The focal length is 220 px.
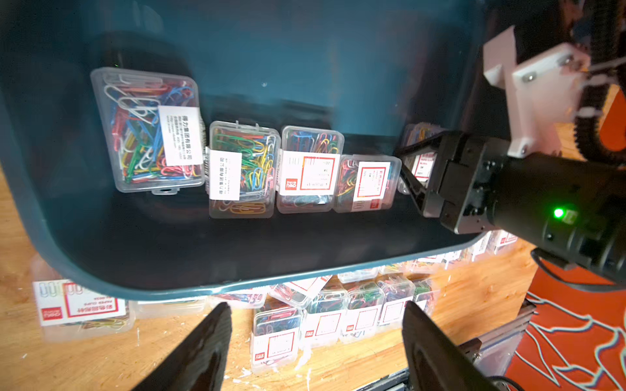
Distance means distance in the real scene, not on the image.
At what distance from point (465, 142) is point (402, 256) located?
0.10m

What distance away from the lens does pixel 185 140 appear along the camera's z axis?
0.14 metres

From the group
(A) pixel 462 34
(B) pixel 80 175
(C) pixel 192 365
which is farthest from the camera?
(A) pixel 462 34

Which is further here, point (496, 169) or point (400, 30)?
point (400, 30)

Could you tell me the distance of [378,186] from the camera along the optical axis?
8.46 inches

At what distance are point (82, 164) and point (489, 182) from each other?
0.26 m

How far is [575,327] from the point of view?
1.639 feet

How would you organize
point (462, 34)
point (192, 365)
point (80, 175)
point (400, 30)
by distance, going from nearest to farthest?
point (192, 365), point (80, 175), point (400, 30), point (462, 34)

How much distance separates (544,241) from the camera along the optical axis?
140mm

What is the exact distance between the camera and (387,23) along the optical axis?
191mm

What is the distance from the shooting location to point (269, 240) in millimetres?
177

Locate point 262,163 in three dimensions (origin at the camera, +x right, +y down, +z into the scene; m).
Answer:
(-0.041, -0.019, 0.170)

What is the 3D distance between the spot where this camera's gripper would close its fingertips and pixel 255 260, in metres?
0.08

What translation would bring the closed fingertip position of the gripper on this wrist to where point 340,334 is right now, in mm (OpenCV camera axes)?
(30, 117, 175)

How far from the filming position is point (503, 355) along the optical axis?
0.60 metres

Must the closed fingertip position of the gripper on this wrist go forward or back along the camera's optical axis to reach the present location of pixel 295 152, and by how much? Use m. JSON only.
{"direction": "forward", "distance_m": 0.077}

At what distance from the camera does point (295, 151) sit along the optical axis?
0.574 feet

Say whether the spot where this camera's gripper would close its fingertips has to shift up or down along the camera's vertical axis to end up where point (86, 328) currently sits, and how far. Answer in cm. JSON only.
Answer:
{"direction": "down", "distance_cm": 4.8}

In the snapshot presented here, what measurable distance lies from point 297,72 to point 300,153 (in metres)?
0.06

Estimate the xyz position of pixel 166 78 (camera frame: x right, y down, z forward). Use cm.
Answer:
(-9.1, -6.3, 13.3)

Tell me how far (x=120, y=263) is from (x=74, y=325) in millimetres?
93

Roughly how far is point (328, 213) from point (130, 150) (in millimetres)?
159

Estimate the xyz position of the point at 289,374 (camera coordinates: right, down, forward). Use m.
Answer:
(-0.037, 0.237, 0.299)

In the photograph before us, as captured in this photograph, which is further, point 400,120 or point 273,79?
point 400,120

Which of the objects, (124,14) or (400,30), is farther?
(400,30)

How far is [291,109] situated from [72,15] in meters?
0.14

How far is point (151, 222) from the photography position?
0.526ft
